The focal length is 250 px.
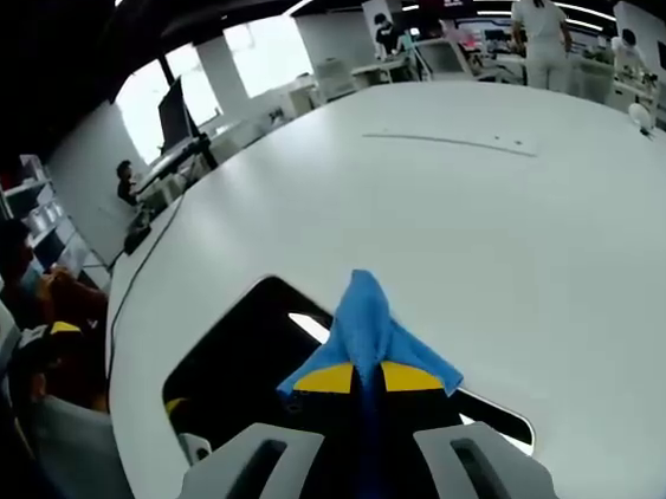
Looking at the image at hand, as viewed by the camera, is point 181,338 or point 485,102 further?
point 485,102

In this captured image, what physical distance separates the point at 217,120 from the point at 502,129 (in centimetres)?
493.8

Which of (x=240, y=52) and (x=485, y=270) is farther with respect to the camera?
(x=240, y=52)

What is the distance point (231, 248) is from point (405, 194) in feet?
0.679

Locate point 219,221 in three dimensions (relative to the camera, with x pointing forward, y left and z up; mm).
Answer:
(359, 177, 43)

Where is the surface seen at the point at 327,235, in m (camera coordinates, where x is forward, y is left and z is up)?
(0.235, 0.006, 0.013)

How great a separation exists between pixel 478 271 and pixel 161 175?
93.8 cm

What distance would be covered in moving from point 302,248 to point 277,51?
18.065ft

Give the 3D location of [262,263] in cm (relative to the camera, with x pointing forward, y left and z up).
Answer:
(23.9, 7.0, -1.3)

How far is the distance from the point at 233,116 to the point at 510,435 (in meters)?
5.174

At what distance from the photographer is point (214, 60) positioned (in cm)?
334.8

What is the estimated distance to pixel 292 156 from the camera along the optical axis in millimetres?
460

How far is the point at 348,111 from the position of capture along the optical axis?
2.097ft

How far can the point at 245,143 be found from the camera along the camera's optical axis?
14.260 ft

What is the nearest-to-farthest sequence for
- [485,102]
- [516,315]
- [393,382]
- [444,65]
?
[393,382] → [516,315] → [485,102] → [444,65]

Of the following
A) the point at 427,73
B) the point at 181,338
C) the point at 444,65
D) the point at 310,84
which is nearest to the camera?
the point at 181,338

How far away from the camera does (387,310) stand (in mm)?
129

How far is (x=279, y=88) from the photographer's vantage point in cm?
419.2

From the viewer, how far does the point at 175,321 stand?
0.735 ft

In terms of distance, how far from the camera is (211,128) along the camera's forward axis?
3923 mm

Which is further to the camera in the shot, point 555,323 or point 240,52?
point 240,52

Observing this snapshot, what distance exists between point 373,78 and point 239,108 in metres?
2.546

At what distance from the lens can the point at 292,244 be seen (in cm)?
24.4
